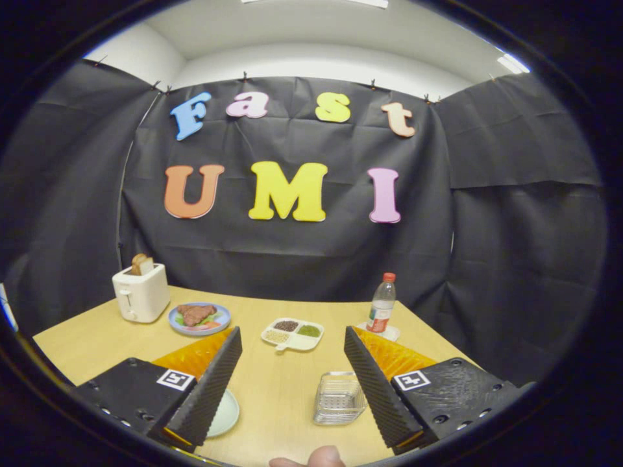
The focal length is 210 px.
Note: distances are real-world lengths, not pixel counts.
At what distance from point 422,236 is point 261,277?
84.1cm

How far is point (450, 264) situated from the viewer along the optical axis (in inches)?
37.62

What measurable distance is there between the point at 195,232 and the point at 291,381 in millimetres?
844

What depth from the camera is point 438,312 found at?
37.32 inches

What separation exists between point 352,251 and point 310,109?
91.8cm

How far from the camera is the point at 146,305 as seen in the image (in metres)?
0.422

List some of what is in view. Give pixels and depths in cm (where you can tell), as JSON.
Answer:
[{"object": "pale plate", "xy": [226, 414]}, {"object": "white toaster", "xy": [141, 293], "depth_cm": 41.0}, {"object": "wooden table", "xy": [268, 383], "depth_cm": 31.0}, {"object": "bottle", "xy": [382, 303], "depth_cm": 49.6}, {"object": "wire cutlery holder", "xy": [337, 397]}, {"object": "white divided dish", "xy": [293, 334], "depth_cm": 51.5}]

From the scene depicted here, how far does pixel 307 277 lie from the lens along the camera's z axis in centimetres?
95.9

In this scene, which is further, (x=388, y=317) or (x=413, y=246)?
(x=413, y=246)

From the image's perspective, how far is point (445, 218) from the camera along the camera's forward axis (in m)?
0.966

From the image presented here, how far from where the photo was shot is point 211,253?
35.47 inches

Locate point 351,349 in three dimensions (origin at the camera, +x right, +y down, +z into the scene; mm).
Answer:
(29, 91, 121)

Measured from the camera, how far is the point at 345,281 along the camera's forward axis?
982mm

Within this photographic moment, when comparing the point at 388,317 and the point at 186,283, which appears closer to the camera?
the point at 388,317

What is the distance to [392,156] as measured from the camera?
1001 millimetres

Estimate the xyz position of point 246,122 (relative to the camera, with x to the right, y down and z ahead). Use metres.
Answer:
(-0.339, -0.684, 0.931)

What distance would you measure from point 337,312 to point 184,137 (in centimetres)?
124.2

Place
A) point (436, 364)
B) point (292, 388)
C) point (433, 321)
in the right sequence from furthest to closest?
point (433, 321)
point (292, 388)
point (436, 364)
